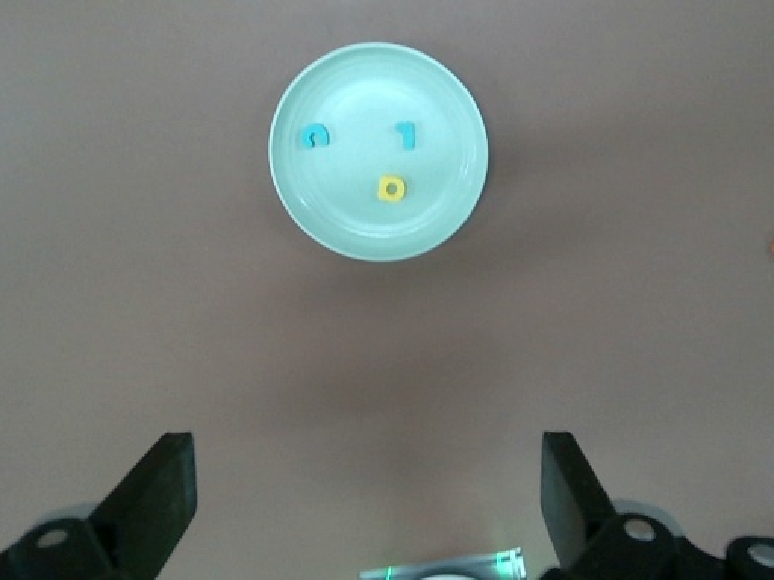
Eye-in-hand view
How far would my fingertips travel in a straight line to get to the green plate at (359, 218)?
Close to 40.4 cm.
